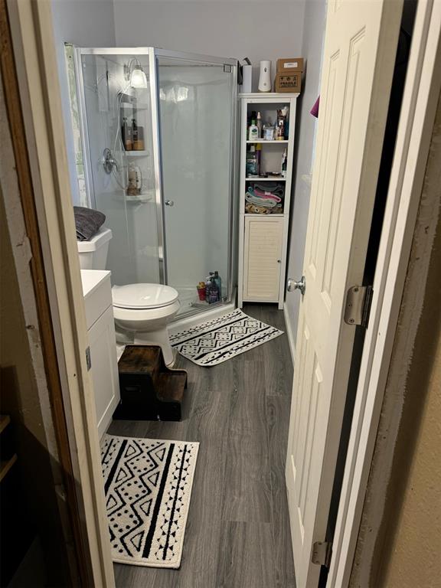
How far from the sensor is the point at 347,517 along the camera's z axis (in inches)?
39.0

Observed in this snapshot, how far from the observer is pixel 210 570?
56.9 inches

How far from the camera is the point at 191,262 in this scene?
3.49 m

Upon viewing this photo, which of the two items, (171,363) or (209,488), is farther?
(171,363)

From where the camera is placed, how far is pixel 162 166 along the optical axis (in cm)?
294

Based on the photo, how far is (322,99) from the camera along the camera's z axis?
51.4 inches

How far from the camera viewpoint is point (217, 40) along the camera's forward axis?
3377 mm

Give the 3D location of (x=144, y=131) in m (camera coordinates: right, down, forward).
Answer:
(-0.53, -1.12, 2.88)

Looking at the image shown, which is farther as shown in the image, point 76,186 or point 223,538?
point 76,186

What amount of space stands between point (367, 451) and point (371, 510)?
0.52ft

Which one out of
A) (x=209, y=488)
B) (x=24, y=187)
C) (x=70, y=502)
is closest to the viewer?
(x=24, y=187)

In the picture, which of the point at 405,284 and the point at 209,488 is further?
the point at 209,488

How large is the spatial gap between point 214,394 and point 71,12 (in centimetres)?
247

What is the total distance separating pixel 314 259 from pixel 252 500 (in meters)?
1.05

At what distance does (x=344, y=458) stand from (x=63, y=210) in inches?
37.0

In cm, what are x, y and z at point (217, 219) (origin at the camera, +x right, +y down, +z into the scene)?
(-2, -61, 342)

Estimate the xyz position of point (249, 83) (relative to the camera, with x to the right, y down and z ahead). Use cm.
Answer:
(22, -161, 320)

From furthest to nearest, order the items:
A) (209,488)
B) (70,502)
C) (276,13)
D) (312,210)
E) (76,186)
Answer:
(276,13)
(76,186)
(209,488)
(312,210)
(70,502)

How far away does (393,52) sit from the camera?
74cm

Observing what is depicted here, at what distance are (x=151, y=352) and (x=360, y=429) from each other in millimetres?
1546

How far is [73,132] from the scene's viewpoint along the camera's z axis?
2598 millimetres

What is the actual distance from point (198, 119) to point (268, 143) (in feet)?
1.94

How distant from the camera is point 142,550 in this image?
4.93ft
